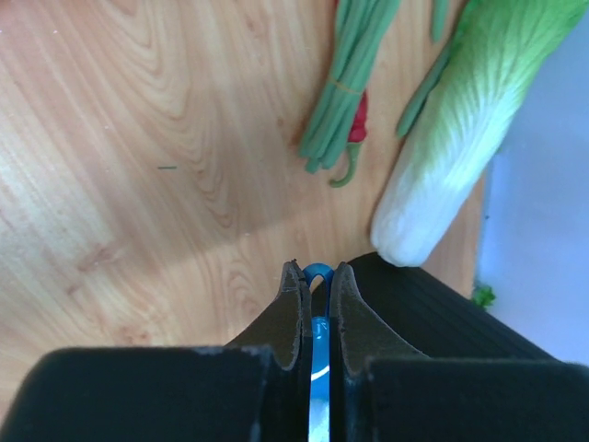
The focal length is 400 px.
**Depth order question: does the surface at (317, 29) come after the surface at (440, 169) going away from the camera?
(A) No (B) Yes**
(A)

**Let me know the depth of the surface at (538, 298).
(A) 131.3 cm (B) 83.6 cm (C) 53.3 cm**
(C)

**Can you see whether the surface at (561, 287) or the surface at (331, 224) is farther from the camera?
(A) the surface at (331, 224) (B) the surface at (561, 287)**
(B)

